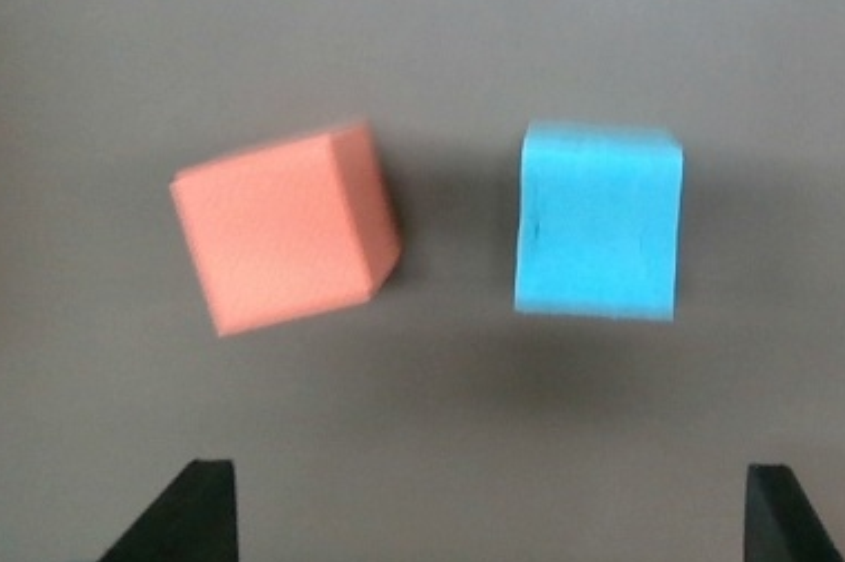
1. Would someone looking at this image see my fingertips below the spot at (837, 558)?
no
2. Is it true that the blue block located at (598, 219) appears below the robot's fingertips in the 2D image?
no
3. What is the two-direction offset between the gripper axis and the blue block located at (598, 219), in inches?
right 1.1 / up 1.1
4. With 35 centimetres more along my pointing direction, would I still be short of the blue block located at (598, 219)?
no
